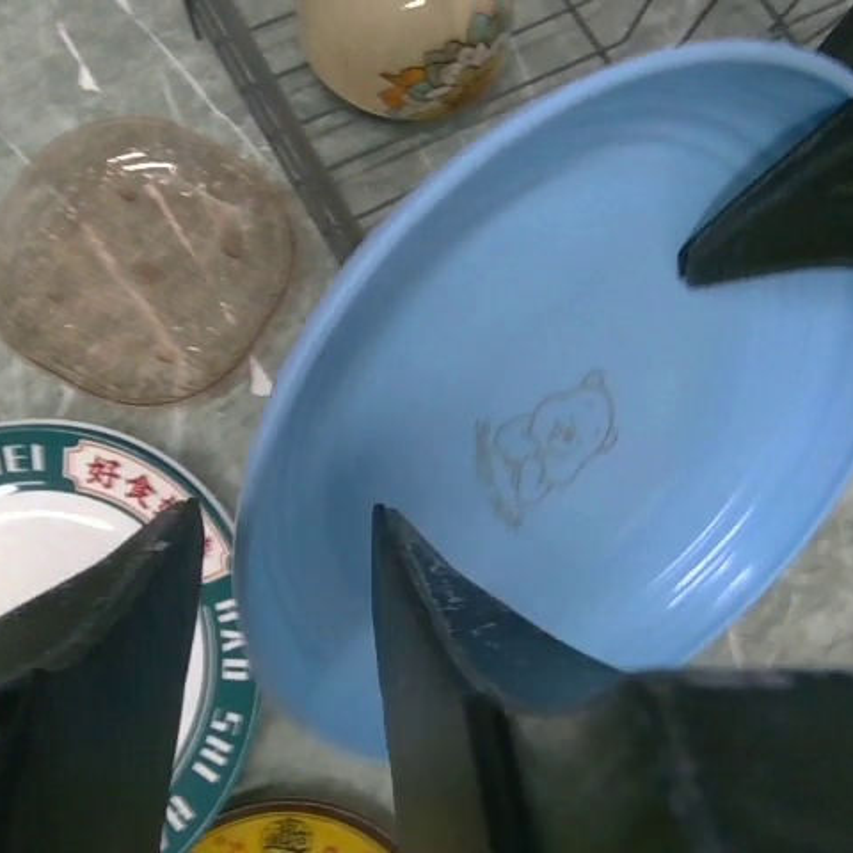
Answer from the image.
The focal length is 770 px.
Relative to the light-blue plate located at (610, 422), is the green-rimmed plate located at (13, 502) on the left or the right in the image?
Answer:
Left
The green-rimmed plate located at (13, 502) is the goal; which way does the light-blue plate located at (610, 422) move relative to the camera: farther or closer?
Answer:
Farther
